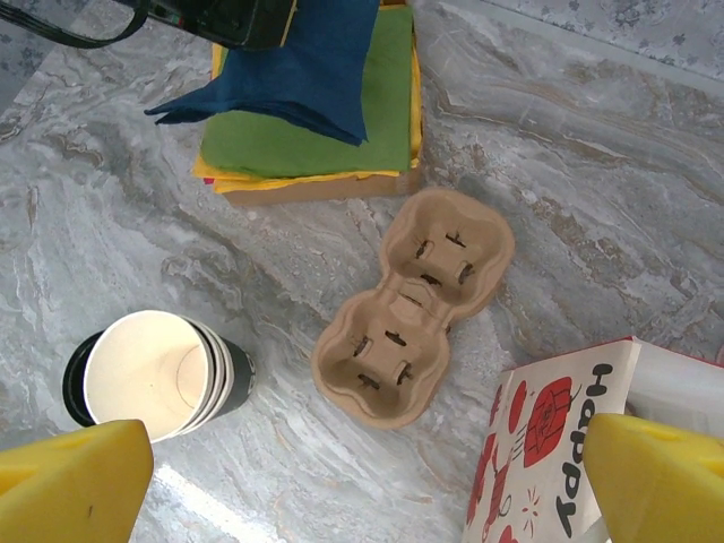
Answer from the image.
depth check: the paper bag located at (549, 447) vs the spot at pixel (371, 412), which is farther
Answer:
That's the spot at pixel (371, 412).
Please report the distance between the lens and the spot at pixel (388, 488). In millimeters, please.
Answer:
Somewhere near 398 millimeters.
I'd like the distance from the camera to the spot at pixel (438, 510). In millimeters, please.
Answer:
About 390 millimeters from the camera.
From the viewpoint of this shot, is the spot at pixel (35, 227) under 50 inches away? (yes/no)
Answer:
yes
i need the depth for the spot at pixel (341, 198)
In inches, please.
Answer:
Roughly 18.4 inches from the viewpoint.
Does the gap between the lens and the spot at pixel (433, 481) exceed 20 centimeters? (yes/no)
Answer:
yes
